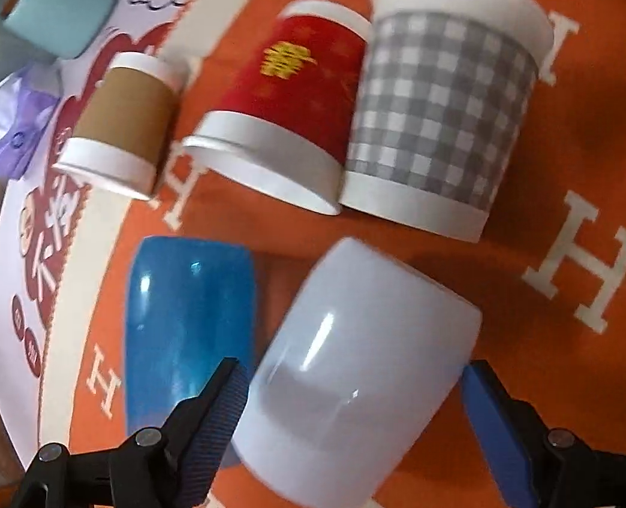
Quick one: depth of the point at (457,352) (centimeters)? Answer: The depth is 11 centimeters.
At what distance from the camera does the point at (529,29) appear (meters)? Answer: I'd say 0.09 meters.
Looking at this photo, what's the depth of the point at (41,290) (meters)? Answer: 0.33 meters or so.
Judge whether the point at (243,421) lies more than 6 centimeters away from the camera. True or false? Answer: True
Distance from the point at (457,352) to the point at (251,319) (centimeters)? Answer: Just about 10 centimeters.
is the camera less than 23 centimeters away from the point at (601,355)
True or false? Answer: True
